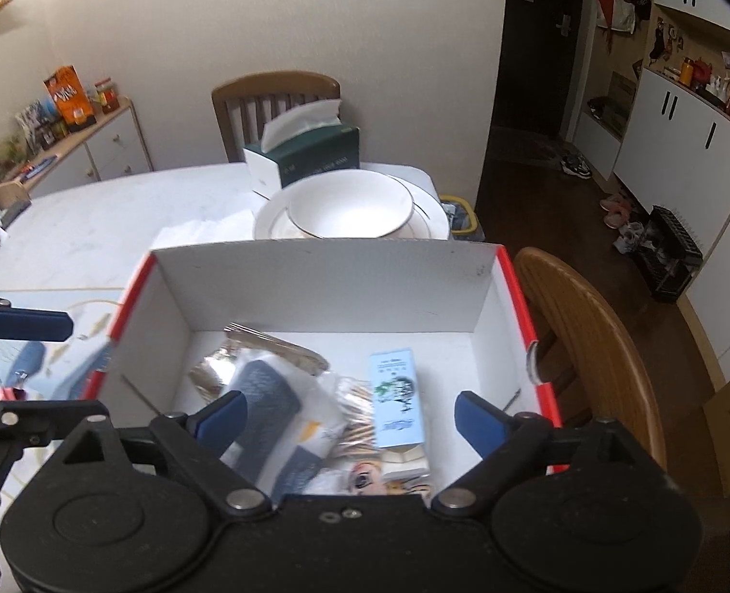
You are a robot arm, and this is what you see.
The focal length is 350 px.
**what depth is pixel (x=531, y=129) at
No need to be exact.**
2.50 metres

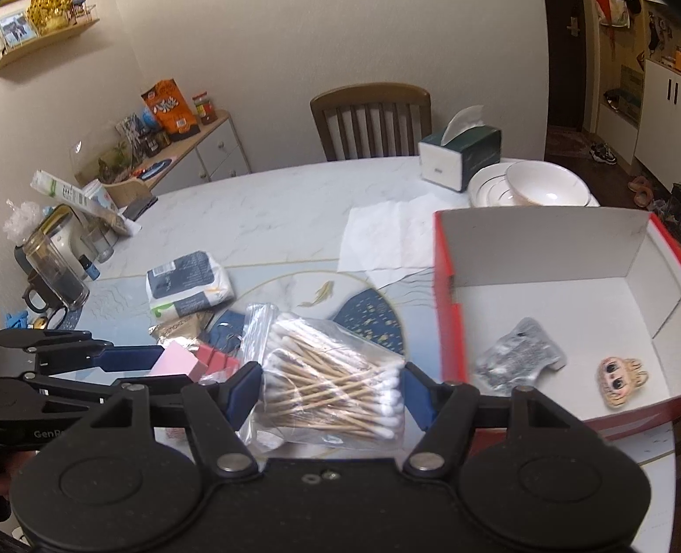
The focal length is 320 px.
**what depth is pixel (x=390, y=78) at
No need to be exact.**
1.03 metres

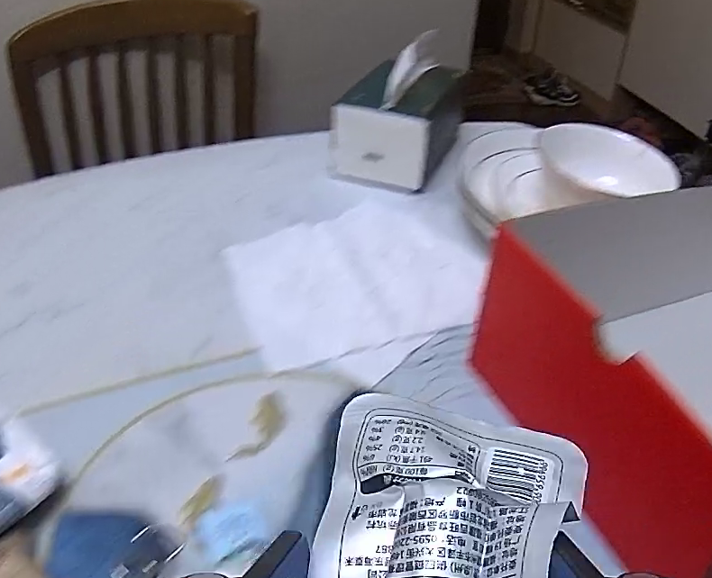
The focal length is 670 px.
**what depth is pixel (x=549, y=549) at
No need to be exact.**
0.14 metres

